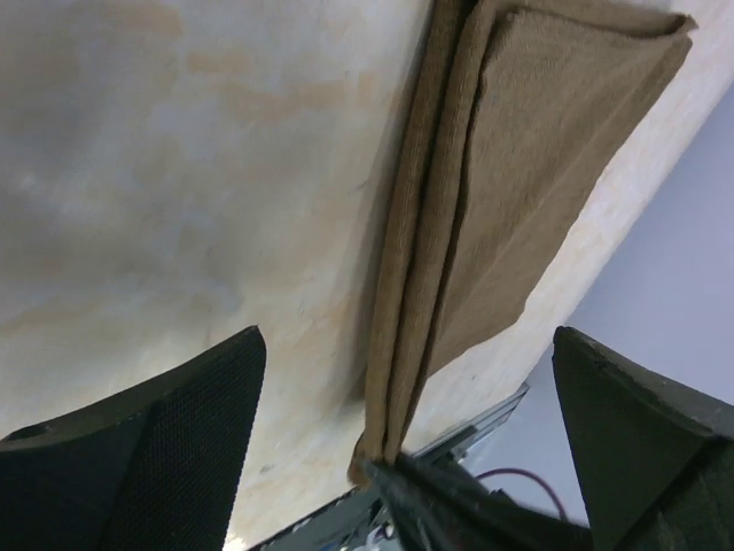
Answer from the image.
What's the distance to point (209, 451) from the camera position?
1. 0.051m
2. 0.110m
2.
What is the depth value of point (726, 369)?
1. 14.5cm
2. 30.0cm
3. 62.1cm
3.
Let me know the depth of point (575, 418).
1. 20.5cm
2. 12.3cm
2.
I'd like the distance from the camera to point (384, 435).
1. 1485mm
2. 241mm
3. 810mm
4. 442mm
2.
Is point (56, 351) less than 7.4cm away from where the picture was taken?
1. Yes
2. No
2.
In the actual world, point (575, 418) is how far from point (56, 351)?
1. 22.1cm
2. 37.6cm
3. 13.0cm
3.
